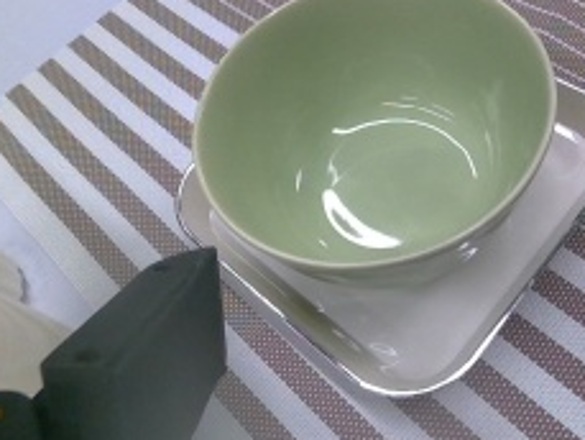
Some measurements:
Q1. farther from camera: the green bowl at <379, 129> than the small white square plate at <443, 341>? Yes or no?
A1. Yes.

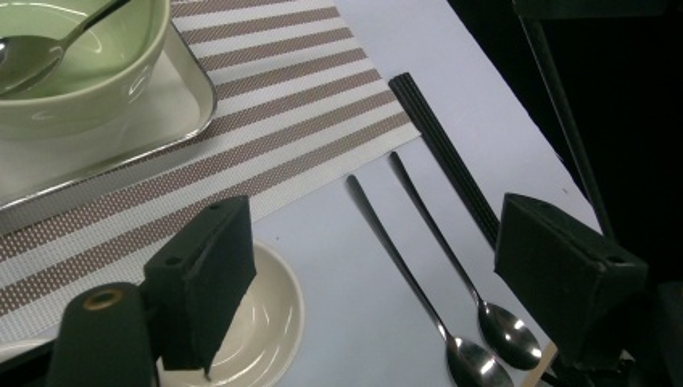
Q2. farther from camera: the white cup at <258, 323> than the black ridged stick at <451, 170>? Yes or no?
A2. No.

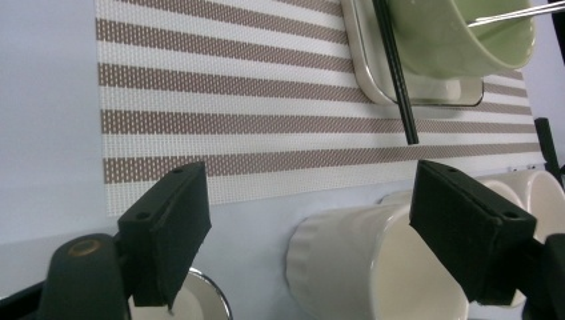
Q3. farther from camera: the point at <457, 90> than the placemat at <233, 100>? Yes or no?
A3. Yes.

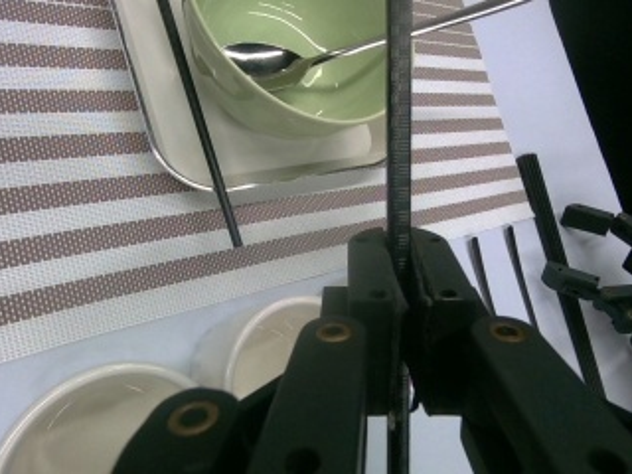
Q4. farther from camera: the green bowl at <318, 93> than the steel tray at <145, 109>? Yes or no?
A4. Yes.

